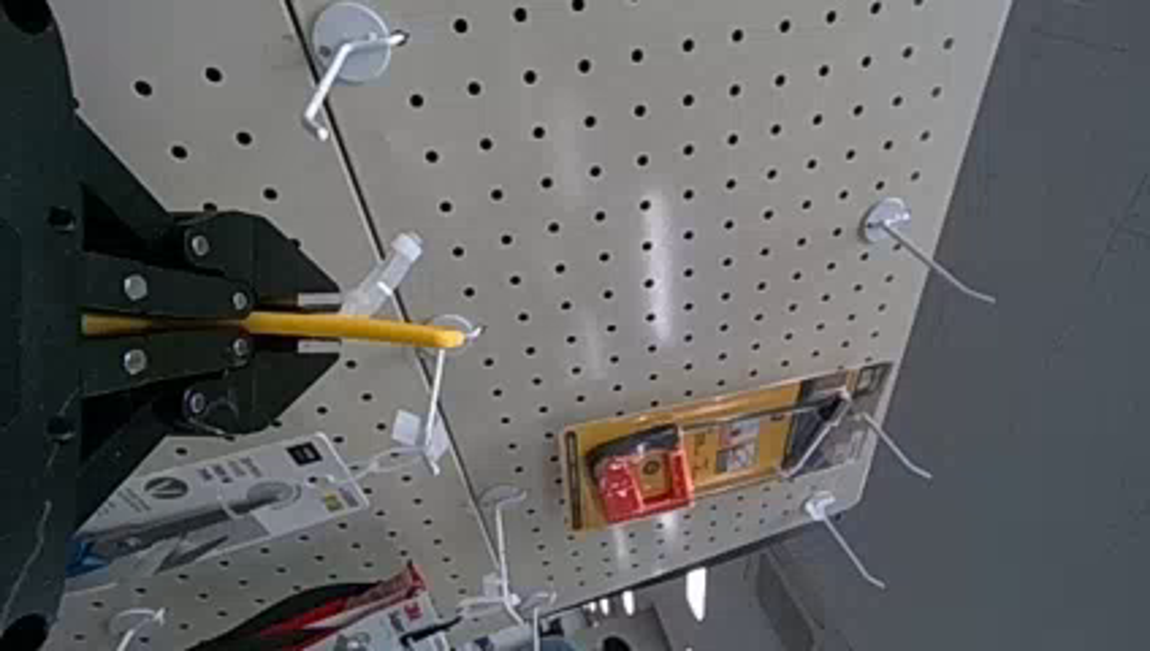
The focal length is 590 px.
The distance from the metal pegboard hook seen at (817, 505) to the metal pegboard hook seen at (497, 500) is 36 cm.
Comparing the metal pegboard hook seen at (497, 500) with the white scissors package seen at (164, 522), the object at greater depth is the metal pegboard hook.
